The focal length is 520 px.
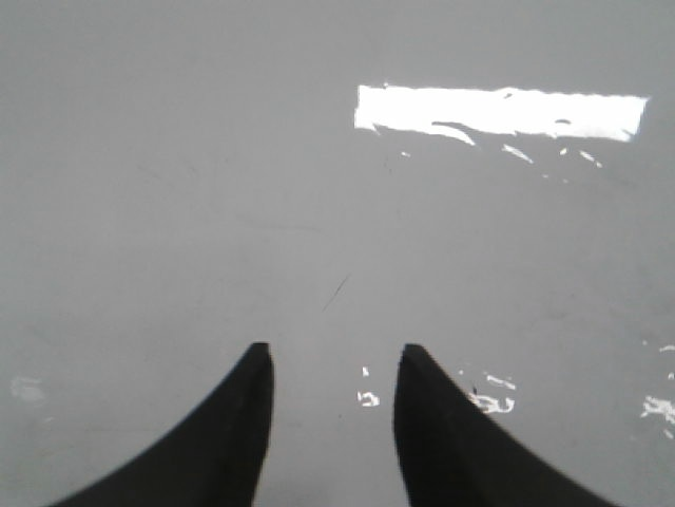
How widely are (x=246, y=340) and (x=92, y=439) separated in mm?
61

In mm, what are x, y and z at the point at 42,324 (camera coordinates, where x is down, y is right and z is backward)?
(33, -104, -186)

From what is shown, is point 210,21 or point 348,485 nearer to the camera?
point 348,485

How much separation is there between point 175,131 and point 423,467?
149 millimetres

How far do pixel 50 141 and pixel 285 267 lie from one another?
10.0 centimetres

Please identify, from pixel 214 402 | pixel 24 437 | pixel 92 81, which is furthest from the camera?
pixel 92 81

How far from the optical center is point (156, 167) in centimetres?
19.8

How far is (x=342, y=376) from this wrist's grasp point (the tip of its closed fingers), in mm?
77

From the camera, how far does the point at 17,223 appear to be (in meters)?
0.191

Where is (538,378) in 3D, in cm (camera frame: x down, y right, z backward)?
(5.5, 7.5, -19.6)

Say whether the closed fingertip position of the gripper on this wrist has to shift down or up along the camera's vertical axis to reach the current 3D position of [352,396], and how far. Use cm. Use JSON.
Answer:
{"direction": "down", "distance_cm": 2.7}

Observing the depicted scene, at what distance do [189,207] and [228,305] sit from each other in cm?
4.0

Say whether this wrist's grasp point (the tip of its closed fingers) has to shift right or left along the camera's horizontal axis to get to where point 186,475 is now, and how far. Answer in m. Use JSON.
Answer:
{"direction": "left", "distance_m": 0.020}

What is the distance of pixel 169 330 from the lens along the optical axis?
189 millimetres

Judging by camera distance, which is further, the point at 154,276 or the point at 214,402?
the point at 154,276

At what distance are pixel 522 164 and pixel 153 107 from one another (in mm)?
147

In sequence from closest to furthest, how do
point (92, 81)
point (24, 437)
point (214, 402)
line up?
point (214, 402) < point (24, 437) < point (92, 81)

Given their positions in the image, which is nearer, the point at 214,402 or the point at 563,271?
the point at 214,402

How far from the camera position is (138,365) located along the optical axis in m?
0.186

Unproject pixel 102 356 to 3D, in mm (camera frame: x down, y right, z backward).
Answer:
(44, -83, -185)

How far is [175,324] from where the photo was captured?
0.189 m

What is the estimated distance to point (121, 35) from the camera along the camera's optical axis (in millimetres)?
204

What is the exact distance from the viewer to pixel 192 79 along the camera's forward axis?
0.669ft

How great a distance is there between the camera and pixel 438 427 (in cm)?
9.9

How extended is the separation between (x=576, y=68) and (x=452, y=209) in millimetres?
81

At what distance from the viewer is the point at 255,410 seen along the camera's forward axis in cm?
11.4

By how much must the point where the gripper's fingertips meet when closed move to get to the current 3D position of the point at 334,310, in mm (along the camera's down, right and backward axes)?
(-4, -1, -78)
